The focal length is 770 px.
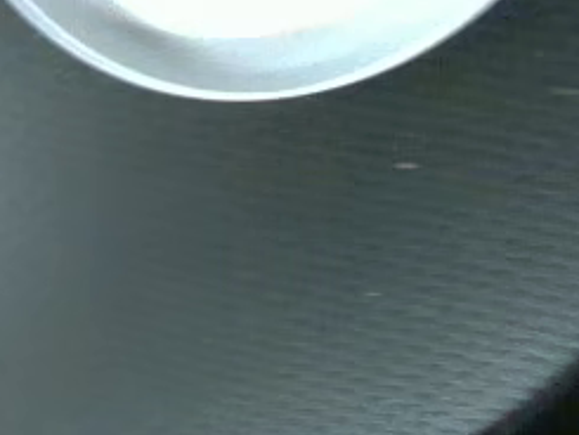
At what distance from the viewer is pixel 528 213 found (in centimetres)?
22.9

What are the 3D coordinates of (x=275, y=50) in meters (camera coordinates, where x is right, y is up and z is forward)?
(-0.005, 0.049, 0.225)

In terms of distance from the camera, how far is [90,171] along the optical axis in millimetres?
245

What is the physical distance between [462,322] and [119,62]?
12.7 cm

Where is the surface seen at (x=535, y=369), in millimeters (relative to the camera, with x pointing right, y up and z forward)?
(71, -45, 236)

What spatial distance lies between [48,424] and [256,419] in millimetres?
74

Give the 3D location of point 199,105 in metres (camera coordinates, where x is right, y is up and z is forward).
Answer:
(-0.028, 0.035, 0.237)

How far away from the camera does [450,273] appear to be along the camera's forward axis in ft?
0.771

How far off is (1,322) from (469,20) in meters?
0.178

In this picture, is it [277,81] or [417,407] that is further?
[417,407]

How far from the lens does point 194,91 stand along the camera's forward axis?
21.7 centimetres

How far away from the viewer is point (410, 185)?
0.763ft

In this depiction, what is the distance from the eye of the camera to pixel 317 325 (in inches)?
9.55

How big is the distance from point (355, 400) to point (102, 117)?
0.120 metres

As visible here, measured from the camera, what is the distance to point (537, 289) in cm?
23.2

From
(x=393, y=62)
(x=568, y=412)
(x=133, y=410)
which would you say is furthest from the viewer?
(x=133, y=410)

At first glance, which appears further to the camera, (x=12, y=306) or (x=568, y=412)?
(x=12, y=306)

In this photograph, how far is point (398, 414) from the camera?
0.799 ft

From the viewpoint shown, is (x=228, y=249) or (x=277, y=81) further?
(x=228, y=249)

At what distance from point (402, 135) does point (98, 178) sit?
97 millimetres

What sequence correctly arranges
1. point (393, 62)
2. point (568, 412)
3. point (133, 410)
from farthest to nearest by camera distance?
point (133, 410) > point (568, 412) > point (393, 62)

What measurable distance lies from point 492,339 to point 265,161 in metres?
0.086

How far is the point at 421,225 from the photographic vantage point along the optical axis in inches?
9.21
